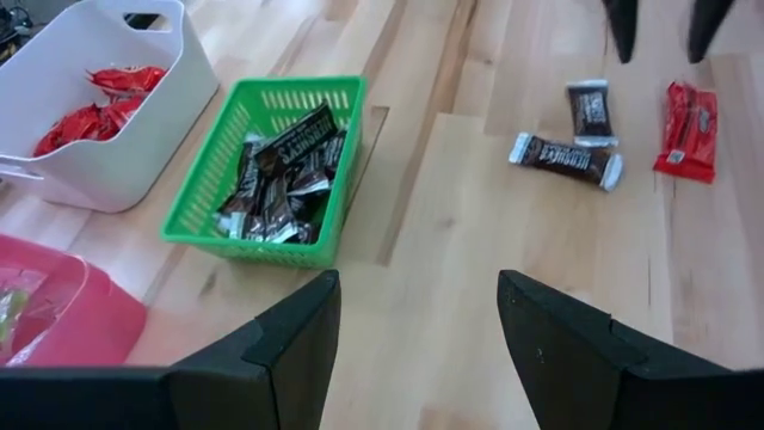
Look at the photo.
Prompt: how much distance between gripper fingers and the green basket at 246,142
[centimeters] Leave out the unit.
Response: 25.6

